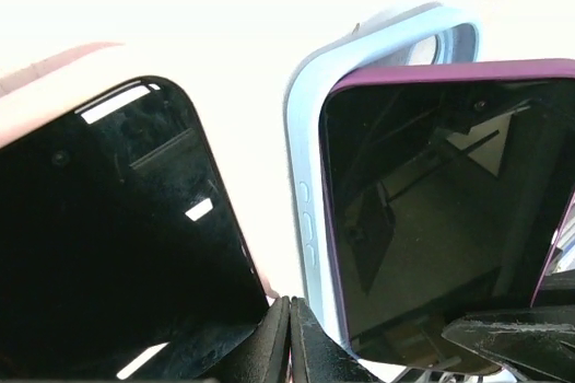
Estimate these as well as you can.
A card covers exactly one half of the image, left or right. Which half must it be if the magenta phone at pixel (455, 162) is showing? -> left
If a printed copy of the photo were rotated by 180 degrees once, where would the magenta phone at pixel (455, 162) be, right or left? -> left
